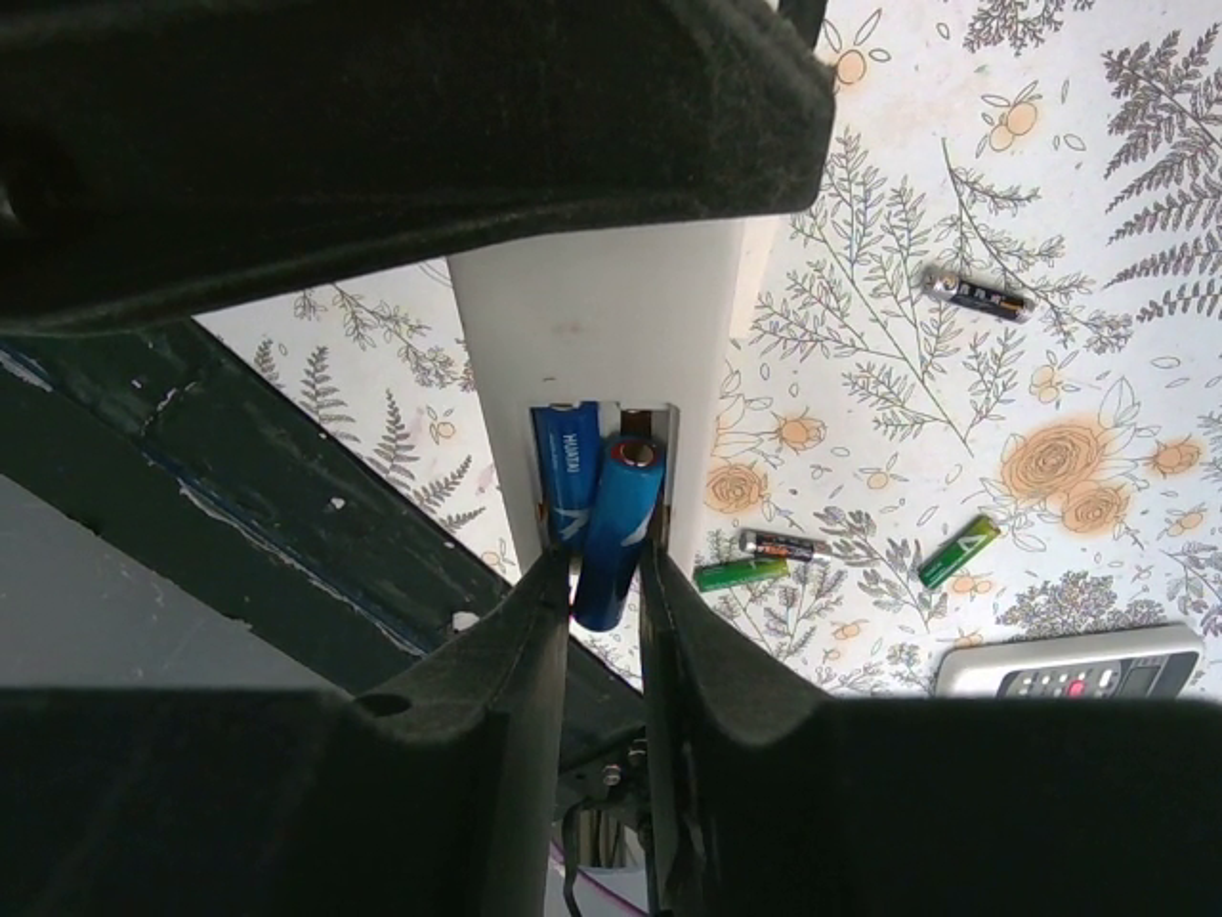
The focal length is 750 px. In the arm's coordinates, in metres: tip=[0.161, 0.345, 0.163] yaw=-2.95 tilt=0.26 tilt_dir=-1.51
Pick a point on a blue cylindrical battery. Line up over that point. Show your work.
Blue cylindrical battery: pixel (623, 497)
Spot straight below the gripper: (604, 563)
Offset right in the image ≈ 0.002 m
Offset up in the image ≈ 0.027 m
Image right, in the arm's axes = (cos(yaw), sin(yaw)) = (cos(-2.95), sin(-2.95)) = (-0.982, -0.190)
Image up, in the arm's axes = (-sin(yaw), cos(yaw)) = (0.190, -0.982)
Move = offset right × image right + offset up × image up = 0.002 × (-0.982, -0.190) + 0.027 × (0.190, -0.982) = (0.003, -0.027) m
New position = tip + move = (0.161, 0.345) + (0.003, -0.027) = (0.164, 0.318) m
Distance to move = √(0.003² + (-0.027)²) = 0.027 m
Lined up already (within 0.02 m)? 0.027 ≥ 0.02, so no
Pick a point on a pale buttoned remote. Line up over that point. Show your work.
Pale buttoned remote: pixel (1070, 669)
Spot straight below the gripper: (604, 563)
Offset right in the image ≈ 0.247 m
Offset up in the image ≈ -0.212 m
Image right, in the arm's axes = (cos(yaw), sin(yaw)) = (cos(-2.95), sin(-2.95)) = (-0.982, -0.190)
Image up, in the arm's axes = (-sin(yaw), cos(yaw)) = (0.190, -0.982)
Move = offset right × image right + offset up × image up = 0.247 × (-0.982, -0.190) + (-0.212) × (0.190, -0.982) = (-0.283, 0.161) m
New position = tip + move = (0.161, 0.345) + (-0.283, 0.161) = (-0.122, 0.506) m
Distance to move = √((-0.283)² + 0.161²) = 0.326 m
Lined up already (within 0.02 m)? 0.326 ≥ 0.02, so no
